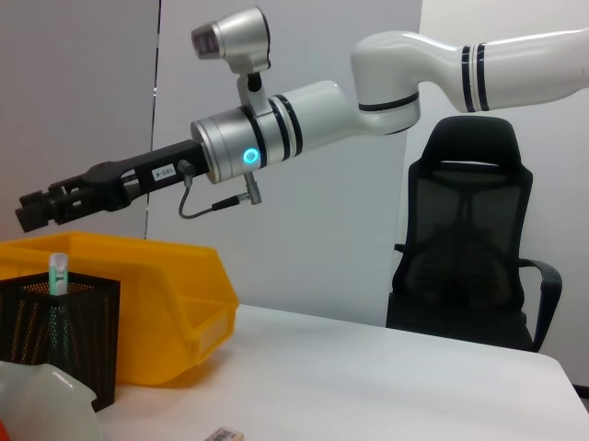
Seen from the camera, pixel (54, 141) lies at a depth of 0.68 metres.
Pixel (268, 386) is at a depth of 0.56 metres.
The scene depth at pixel (352, 384) is 0.58 metres.
A straight line from pixel (268, 386) to pixel (300, 381) would be 0.04 metres long.
The image puts pixel (300, 381) at a depth of 0.57 metres.
In the real scene, pixel (54, 141) and pixel (352, 384) are separated by 0.45 metres, point to point.
The distance from the camera to pixel (543, 268) is 1.91 metres.
